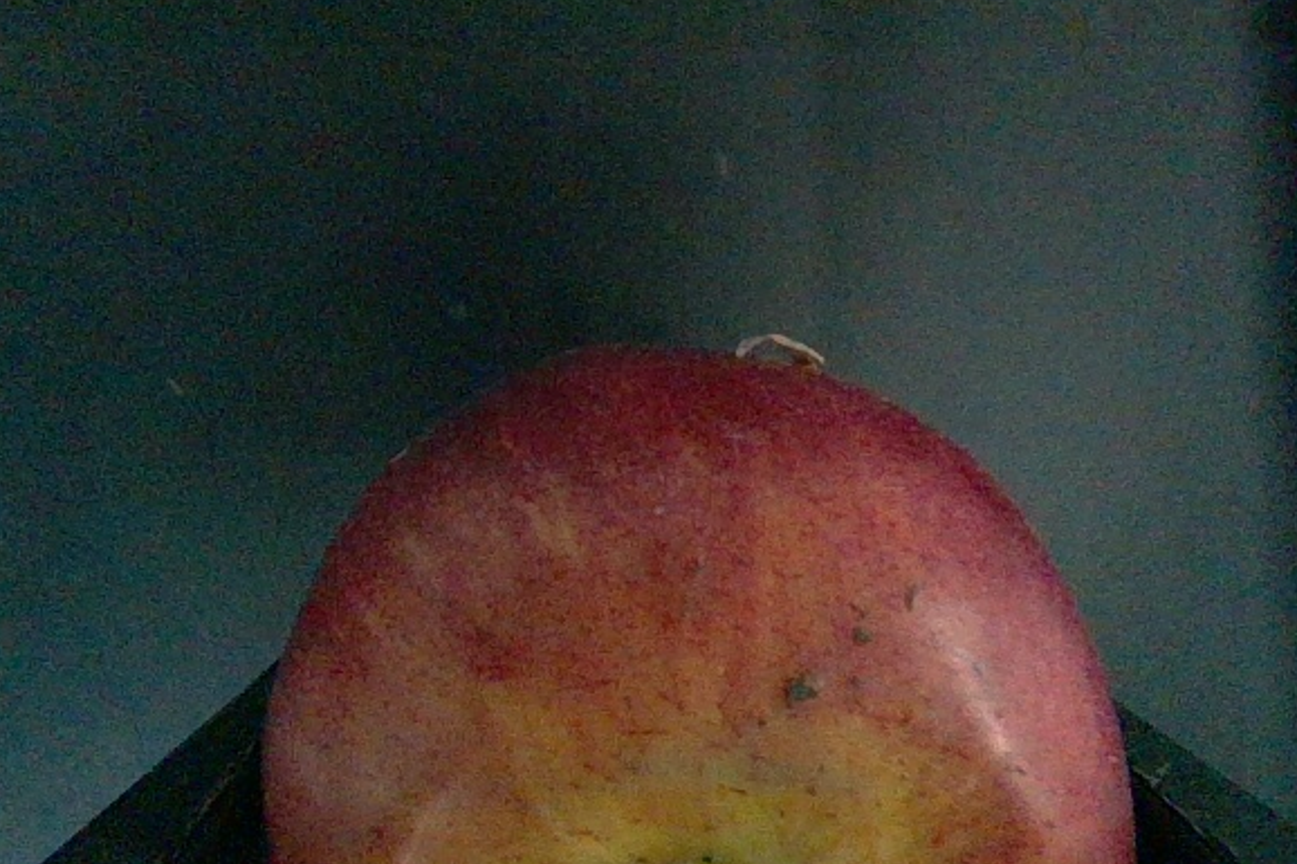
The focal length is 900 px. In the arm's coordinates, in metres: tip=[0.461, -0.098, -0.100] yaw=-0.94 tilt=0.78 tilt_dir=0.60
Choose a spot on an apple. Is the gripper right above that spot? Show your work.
Apple: pixel (696, 692)
Going straight down, the gripper lands at: (665, 677)
Offset right in the image ≈ -0.003 m
Offset up in the image ≈ -0.002 m
Image right, in the arm's axes = (cos(yaw), sin(yaw)) = (cos(-0.94), sin(-0.94)) = (0.590, -0.808)
Image up, in the arm's axes = (-sin(yaw), cos(yaw)) = (0.808, 0.590)
Move = offset right · image right + offset up · image up = -0.003 · (0.590, -0.808) + (-0.002) · (0.808, 0.590) = (-0.003, 0.001) m
Goal = tip + move = (0.461, -0.098) + (-0.003, 0.001) = (0.458, -0.097) m
Distance to move = √((-0.003)² + 0.001²) = 0.003 m
Lined up (within 0.02 m)? 0.003 < 0.02, so yes
